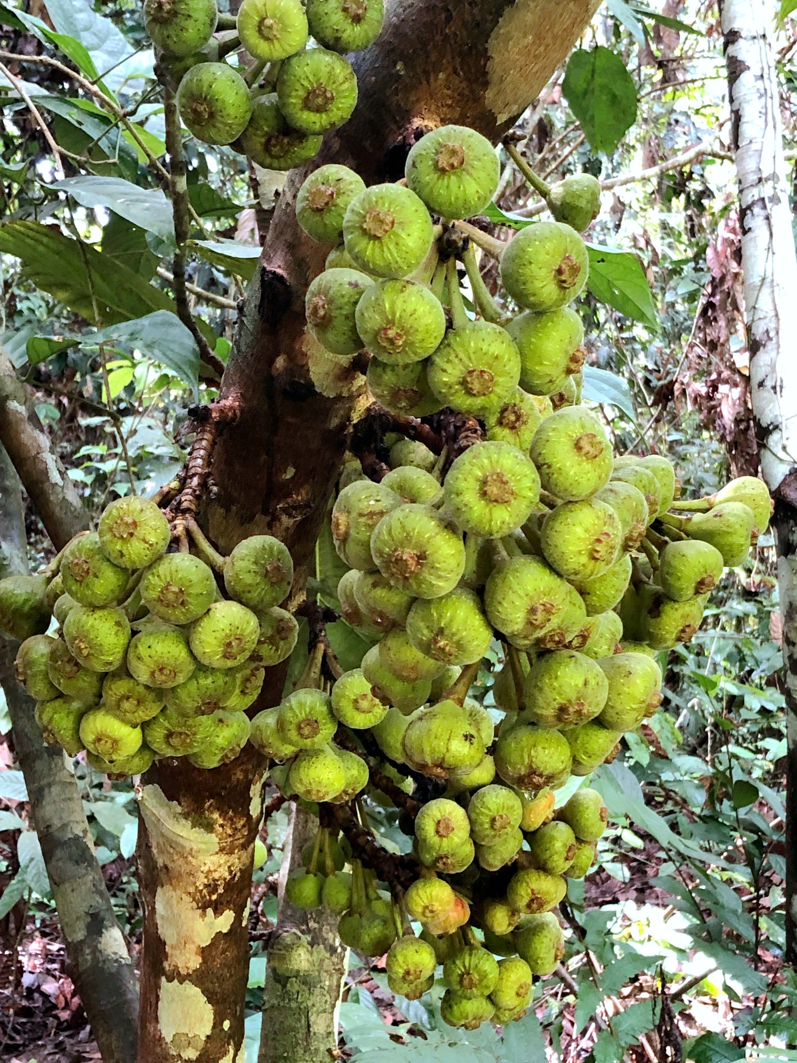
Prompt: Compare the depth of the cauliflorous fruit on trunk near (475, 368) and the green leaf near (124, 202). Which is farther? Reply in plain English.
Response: I think the green leaf.

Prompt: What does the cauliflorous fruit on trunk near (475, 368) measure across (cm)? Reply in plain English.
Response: Maybe 3.6 cm.

